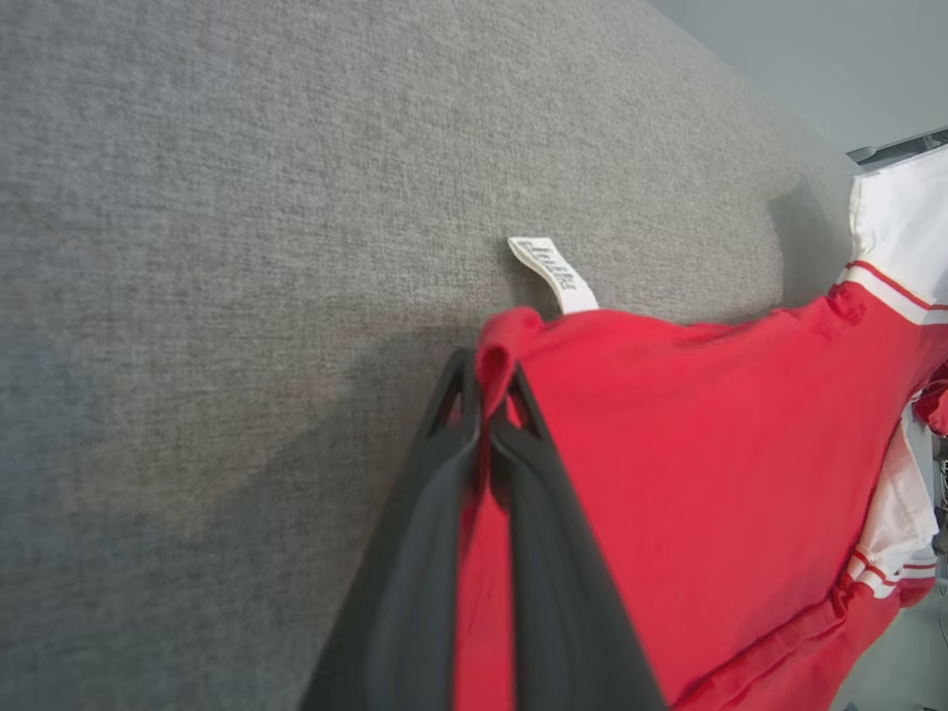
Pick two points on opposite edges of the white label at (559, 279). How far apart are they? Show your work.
True size ≈ 3.1 cm
Opposite edges: (524, 237), (585, 310)
Apparent size = sqrt((585 - 524)^2 + (310 - 237)^2) = 95 px
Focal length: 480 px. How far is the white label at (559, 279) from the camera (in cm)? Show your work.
Depth = focal length * true size / apparent size = 480 * 3.1 / 95 = 15.7 cm
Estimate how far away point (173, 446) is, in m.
0.09
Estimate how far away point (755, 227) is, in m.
0.26
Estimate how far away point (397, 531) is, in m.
0.06
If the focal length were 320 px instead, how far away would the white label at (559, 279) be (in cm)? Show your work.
Depth = focal length * true size / apparent size = 320 * 3.1 / 95 = 10.4 cm
